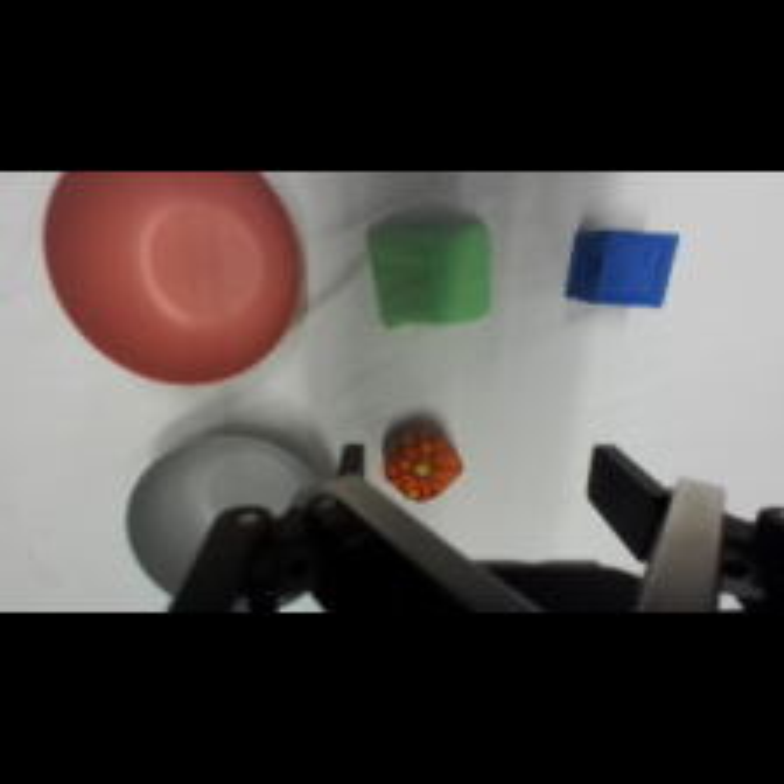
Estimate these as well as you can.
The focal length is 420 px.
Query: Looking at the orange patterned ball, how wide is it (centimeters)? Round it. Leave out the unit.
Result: 6
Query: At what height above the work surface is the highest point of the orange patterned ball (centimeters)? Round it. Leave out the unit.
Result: 5
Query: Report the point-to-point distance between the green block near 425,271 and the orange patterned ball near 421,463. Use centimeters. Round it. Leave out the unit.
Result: 16
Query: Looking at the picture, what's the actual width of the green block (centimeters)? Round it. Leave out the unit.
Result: 9
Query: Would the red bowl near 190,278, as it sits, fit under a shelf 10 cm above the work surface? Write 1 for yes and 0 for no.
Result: 1
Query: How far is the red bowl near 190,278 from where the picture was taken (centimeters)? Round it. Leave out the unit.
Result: 35
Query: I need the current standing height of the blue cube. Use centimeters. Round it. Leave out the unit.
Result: 6
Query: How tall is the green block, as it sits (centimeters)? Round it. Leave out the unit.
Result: 4
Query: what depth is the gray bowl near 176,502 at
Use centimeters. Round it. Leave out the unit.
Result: 39
